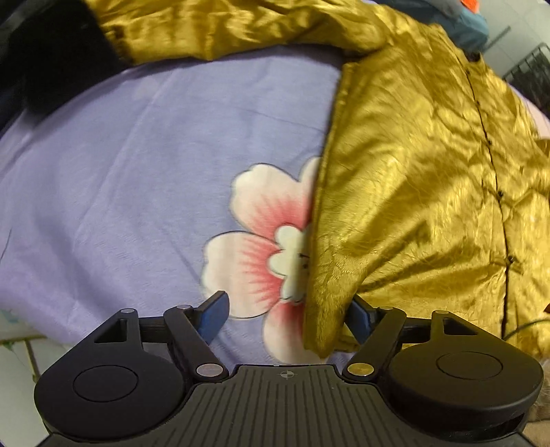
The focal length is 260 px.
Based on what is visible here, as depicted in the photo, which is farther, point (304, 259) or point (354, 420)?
point (304, 259)

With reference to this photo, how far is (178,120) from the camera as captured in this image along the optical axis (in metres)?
0.192

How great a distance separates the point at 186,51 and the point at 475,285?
0.360 m

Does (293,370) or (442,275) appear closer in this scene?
(293,370)

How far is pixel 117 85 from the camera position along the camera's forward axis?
7.38 inches

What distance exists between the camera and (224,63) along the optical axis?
8.57 inches

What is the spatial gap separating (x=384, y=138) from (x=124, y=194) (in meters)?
0.206

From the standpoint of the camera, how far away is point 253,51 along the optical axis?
229mm

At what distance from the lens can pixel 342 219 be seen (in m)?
0.155

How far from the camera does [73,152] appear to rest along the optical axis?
163 millimetres

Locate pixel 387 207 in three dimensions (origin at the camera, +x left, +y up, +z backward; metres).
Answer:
(-0.074, 0.017, -0.168)

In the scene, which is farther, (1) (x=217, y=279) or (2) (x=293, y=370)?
(1) (x=217, y=279)

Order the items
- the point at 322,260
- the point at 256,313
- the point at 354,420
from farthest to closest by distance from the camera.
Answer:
1. the point at 256,313
2. the point at 322,260
3. the point at 354,420

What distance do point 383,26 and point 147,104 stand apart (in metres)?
0.279

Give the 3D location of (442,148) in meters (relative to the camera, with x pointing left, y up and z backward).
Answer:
(-0.160, 0.083, -0.210)

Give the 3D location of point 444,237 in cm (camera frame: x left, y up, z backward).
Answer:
(-13.6, -0.5, -18.3)

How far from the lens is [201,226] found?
0.176 meters

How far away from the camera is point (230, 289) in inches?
6.70

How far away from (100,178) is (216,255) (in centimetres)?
11.8

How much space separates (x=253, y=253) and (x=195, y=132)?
11.2 cm

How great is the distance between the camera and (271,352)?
164 mm

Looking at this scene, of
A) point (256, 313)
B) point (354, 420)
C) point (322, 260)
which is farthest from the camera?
point (256, 313)

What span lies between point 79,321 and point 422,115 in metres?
0.348
